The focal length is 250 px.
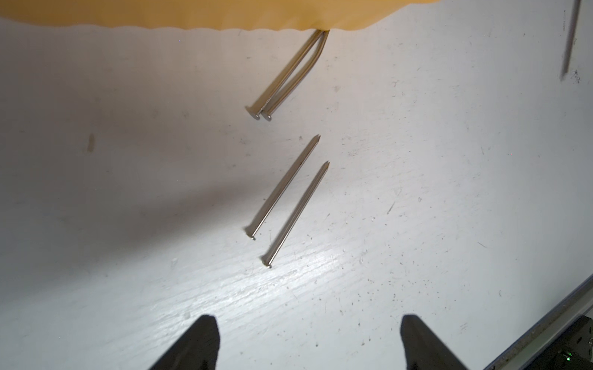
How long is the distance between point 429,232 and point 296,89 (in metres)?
0.16

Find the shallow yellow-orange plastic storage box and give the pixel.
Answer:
(190, 0)

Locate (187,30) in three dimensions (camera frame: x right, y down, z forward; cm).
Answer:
(-5.6, -7.5, 13.3)

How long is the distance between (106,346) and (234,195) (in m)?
0.09

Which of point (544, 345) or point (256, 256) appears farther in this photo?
point (544, 345)

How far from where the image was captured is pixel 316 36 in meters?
0.16

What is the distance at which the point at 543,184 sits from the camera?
280mm

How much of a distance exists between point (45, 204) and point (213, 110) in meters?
0.08

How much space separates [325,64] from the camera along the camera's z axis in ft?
0.54

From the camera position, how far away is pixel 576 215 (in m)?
0.32

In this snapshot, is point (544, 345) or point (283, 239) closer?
point (283, 239)

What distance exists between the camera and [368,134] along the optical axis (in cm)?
18.1

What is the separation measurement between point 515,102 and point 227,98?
286 mm

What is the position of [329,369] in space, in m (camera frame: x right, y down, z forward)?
(0.025, 0.130, 0.187)

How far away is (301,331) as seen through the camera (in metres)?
0.17

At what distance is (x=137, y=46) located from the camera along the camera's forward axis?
126mm

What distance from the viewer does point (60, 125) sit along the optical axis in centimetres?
11.9

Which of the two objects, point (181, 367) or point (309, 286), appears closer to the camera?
point (181, 367)
